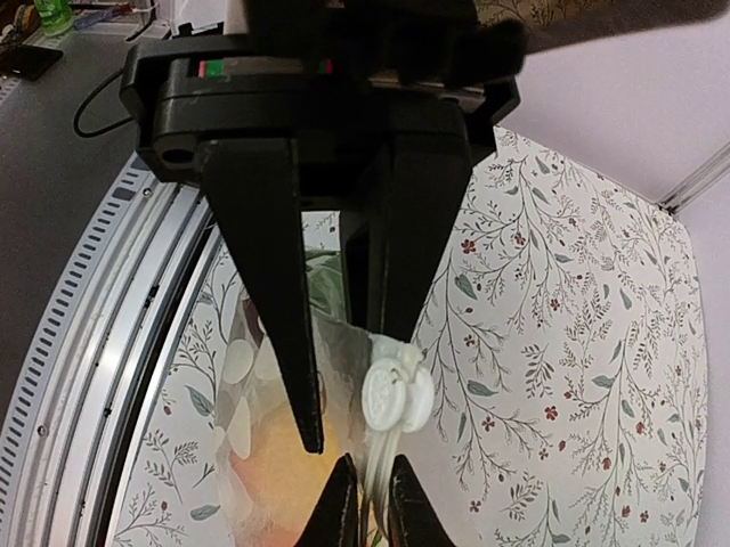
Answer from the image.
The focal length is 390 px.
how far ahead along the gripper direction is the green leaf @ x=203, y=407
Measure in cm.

16.6

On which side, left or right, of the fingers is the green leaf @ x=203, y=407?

left

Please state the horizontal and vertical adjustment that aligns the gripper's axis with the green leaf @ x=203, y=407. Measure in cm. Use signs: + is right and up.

-14.4, -15.2

